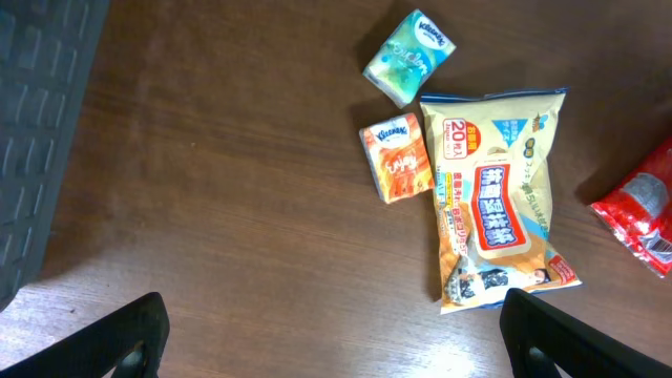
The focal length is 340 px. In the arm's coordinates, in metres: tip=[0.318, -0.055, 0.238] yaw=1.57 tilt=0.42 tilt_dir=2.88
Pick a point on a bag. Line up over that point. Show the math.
Bag: at (633, 210)
Going straight down, the gripper lands at: (308, 209)
Error right in the picture ≈ 0.332 m
Error up in the picture ≈ 0.000 m
Picture right, in the arm's axes = (cos(yaw), sin(yaw)) = (cos(1.57), sin(1.57)) = (0.001, 1.000)
Picture up, in the arm's axes = (-sin(yaw), cos(yaw)) = (-1.000, 0.001)
Move = error right · picture right + error up · picture up = 0.332 · (0.001, 1.000) + 0.000 · (-1.000, 0.001) = (0.000, 0.332) m
New position = tip + move = (0.318, -0.055) + (0.000, 0.332) = (0.318, 0.277) m
Length of the move = √(0.000² + 0.332²) = 0.332 m
Lined up before the move (within 0.02 m)? 0.332 ≥ 0.02, so no
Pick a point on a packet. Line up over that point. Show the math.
Packet: at (490, 132)
Going straight down, the gripper lands at: (308, 209)
Error right in the picture ≈ 0.169 m
Error up in the picture ≈ 0.076 m
Picture right, in the arm's axes = (cos(yaw), sin(yaw)) = (cos(1.57), sin(1.57)) = (0.001, 1.000)
Picture up, in the arm's axes = (-sin(yaw), cos(yaw)) = (-1.000, 0.001)
Move = error right · picture right + error up · picture up = 0.169 · (0.001, 1.000) + 0.076 · (-1.000, 0.001) = (-0.076, 0.169) m
New position = tip + move = (0.318, -0.055) + (-0.076, 0.169) = (0.242, 0.114) m
Length of the move = √((-0.076)² + 0.169²) = 0.185 m
Lined up before the move (within 0.02 m)? 0.185 ≥ 0.02, so no
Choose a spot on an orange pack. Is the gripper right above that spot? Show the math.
Orange pack: at (393, 142)
Going straight down, the gripper lands at: (308, 209)
Error right in the picture ≈ 0.076 m
Error up in the picture ≈ 0.065 m
Picture right, in the arm's axes = (cos(yaw), sin(yaw)) = (cos(1.57), sin(1.57)) = (0.001, 1.000)
Picture up, in the arm's axes = (-sin(yaw), cos(yaw)) = (-1.000, 0.001)
Move = error right · picture right + error up · picture up = 0.076 · (0.001, 1.000) + 0.065 · (-1.000, 0.001) = (-0.065, 0.076) m
New position = tip + move = (0.318, -0.055) + (-0.065, 0.076) = (0.253, 0.021) m
Length of the move = √((-0.065)² + 0.076²) = 0.100 m
Lined up (within 0.02 m)? 0.100 ≥ 0.02, so no
